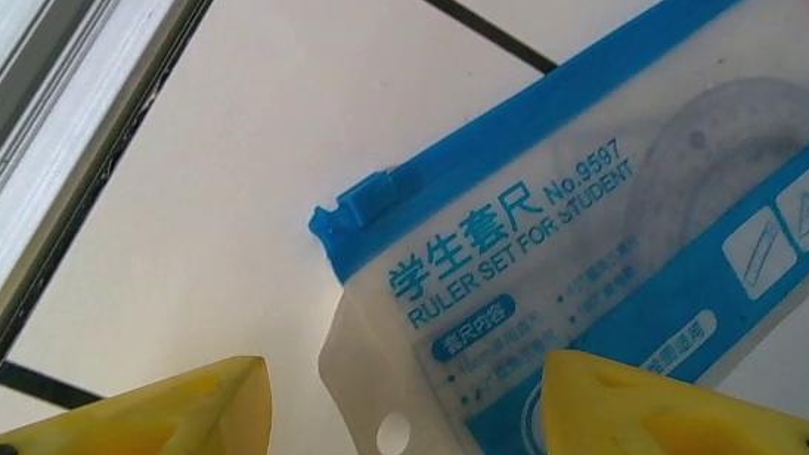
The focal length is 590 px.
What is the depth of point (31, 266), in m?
0.100
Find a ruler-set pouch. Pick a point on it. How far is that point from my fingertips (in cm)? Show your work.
Where the fingertips would meet: pixel (403, 384), depth: about 9.3 cm
Ruler-set pouch: pixel (614, 237), depth: about 12.9 cm
Forward = object depth - fingertip depth = 12.9 - 9.3 = 3.6 cm
Right of the fingertips: about 4.8 cm
Down from the fingertips: about -1.9 cm
Total distance = sqrt(forward^2 + right^2 + down^2) = sqrt(3.6^2 + 4.8^2 + (-1.9)^2) = 6.3 cm
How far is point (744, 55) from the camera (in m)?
0.147
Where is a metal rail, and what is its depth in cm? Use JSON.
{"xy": [50, 30], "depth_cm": 10.4}
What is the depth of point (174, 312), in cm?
10.6
